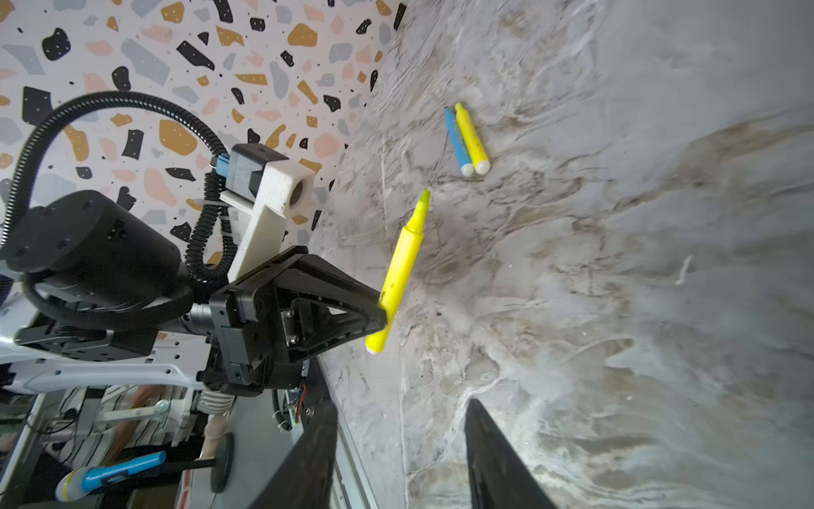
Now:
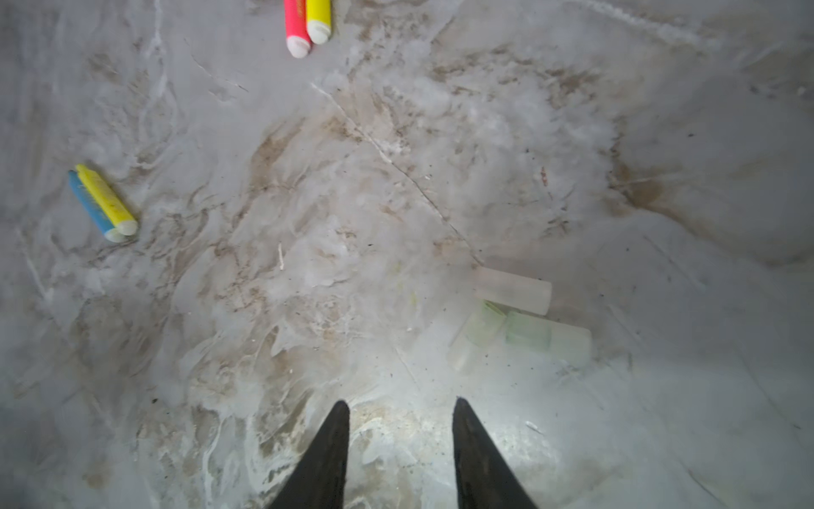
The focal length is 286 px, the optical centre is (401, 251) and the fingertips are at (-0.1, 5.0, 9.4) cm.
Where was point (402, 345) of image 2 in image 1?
out of view
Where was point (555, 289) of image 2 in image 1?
out of view
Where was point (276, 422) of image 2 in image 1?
[574, 429]
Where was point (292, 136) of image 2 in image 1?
[800, 131]
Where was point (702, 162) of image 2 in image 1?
out of view
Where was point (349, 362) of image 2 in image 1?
[757, 457]
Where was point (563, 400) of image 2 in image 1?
out of view
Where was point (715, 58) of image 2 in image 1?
out of view
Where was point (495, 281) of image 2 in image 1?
out of view
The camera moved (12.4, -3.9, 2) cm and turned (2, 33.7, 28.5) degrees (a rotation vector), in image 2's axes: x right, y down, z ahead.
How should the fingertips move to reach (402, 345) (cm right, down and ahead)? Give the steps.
In image 1: out of view, so can't triangulate
Depth by eye ≈ 17.2 cm
Right of the camera ≈ 0.1 cm
Down from the camera ≈ 5.3 cm
From the fingertips = (right, down, depth) − fingertips = (0.1, 5.3, 17.2) − (-0.1, 5.0, 9.4) = (0.2, 0.3, 7.8) cm
Between the fingers? no
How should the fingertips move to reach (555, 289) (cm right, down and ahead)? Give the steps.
In image 1: out of view, so can't triangulate
Depth by eye ≈ 14.3 cm
Right of the camera = (x − centre x) × depth ÷ focal length = (555 − 401) × 14.3 ÷ 286 = 7.7 cm
Down from the camera = (y − centre y) × depth ÷ focal length = (289 − 251) × 14.3 ÷ 286 = 1.9 cm
From the fingertips = (right, down, depth) − fingertips = (7.7, 1.9, 14.3) − (-0.1, 5.0, 9.4) = (7.8, -3.1, 4.9) cm
Between the fingers? no
